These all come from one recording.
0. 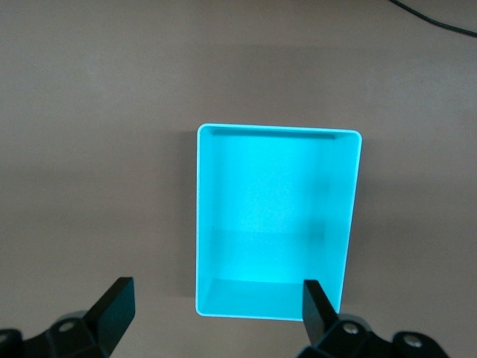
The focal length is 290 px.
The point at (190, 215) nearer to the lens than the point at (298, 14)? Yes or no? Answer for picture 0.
no
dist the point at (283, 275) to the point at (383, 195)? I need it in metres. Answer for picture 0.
0.243
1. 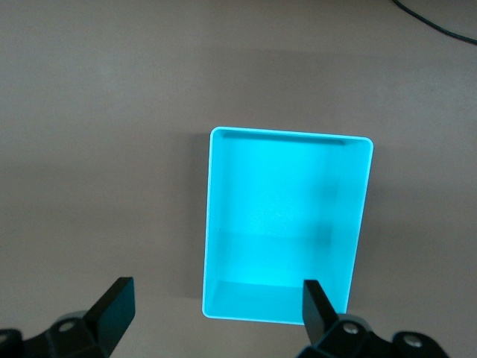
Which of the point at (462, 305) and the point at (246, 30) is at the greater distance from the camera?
point at (462, 305)
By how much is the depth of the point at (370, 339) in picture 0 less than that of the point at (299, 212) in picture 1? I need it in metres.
0.442
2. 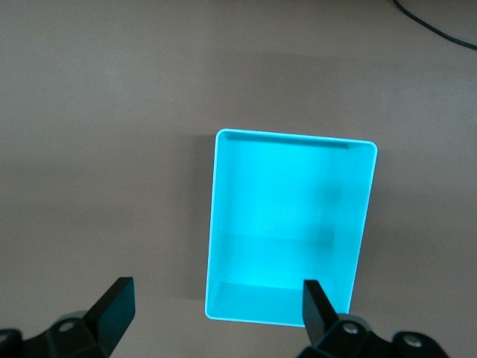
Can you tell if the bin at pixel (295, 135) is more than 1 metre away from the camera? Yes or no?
no
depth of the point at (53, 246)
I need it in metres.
0.578
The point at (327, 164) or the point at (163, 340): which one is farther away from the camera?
point at (163, 340)
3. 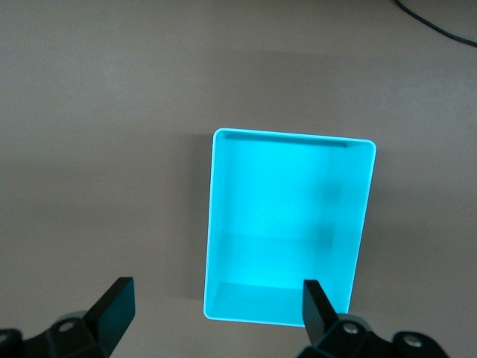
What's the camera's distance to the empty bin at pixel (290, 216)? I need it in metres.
0.544
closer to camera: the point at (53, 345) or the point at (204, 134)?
point at (53, 345)
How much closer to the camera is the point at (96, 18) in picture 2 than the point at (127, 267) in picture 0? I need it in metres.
0.084
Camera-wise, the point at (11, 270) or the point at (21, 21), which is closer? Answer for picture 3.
point at (21, 21)
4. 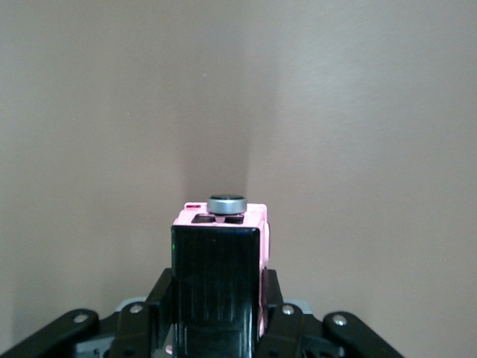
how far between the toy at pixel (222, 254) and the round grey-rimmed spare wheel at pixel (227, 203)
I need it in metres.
0.028
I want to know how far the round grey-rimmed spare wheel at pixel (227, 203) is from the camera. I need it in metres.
0.145
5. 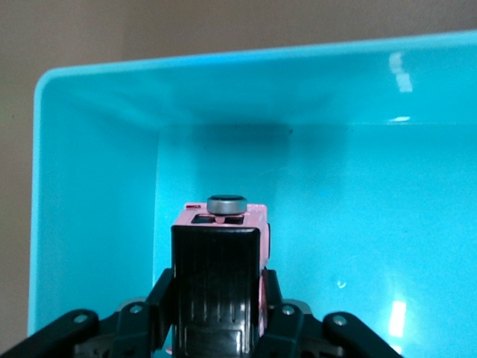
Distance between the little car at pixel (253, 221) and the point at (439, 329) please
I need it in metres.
0.152
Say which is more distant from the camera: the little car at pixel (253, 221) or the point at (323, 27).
point at (323, 27)
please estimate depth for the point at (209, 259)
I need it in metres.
0.135
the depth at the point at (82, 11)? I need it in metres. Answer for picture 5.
0.269
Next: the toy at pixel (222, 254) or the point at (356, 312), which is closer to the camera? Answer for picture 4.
toy at pixel (222, 254)
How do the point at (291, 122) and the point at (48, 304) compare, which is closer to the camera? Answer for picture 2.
point at (291, 122)
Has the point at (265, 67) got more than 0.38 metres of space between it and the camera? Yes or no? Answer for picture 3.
yes
